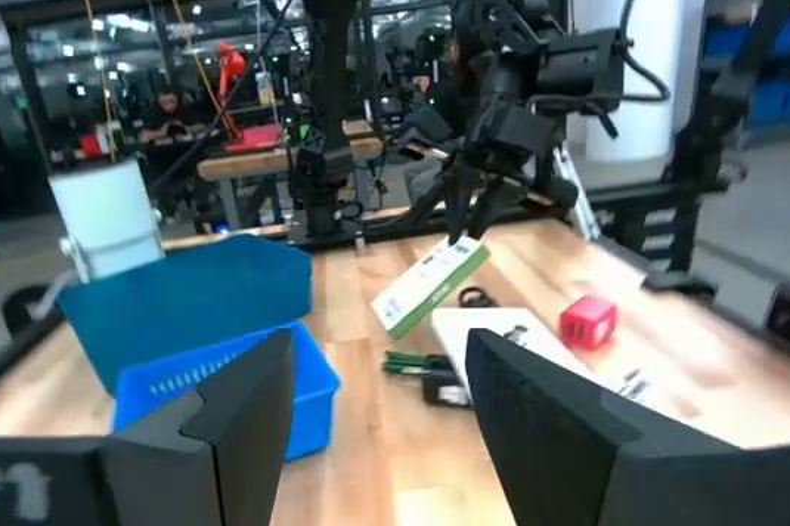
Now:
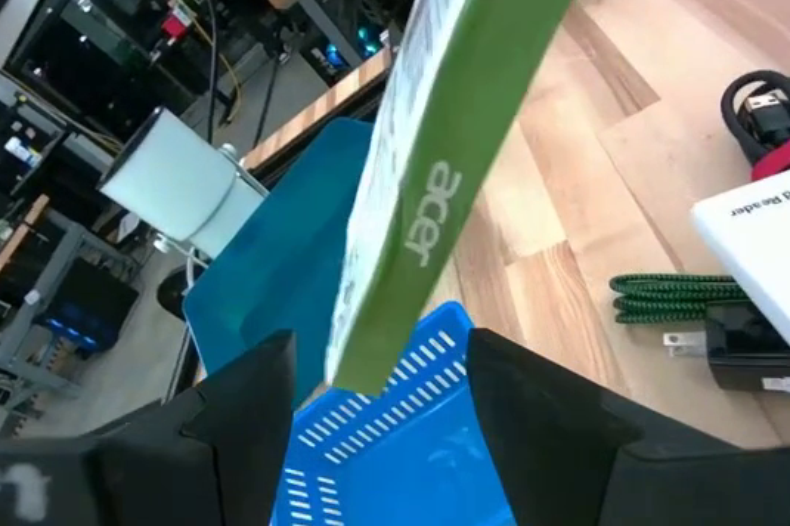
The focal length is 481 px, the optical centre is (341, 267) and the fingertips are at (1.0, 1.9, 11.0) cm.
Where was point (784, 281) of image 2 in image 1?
[458, 343]
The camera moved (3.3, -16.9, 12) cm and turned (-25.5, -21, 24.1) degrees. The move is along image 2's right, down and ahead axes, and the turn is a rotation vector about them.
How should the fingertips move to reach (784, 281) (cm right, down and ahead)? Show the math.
Match in image 1: (458, 343)
Lens distortion: small
Without the rotation = (458, 343) rotated by (25.5, 21, -24.1) degrees = (662, 7)
Disparity in y = 7 - 281 = -274 px
Pixels from centre = 7 - 267 = -260 px
Depth = (focal length · move down - pixels from centre · move ahead) / disparity = (481 · (-16.9) - (-260) · 12) / (-274) = (-8128.9 - (-3120)) / (-274) = -5008.9 / (-274) = 18.3 cm
Right of the camera ≈ 17.1 cm
Down from the camera ≈ 0.5 cm
From the fingertips = (right, down, depth) - fingertips = (17.1, 0.5, 18.3) - (1.0, 1.9, 11.0) = (16.1, -1.4, 7.3) cm
Between the fingers? no
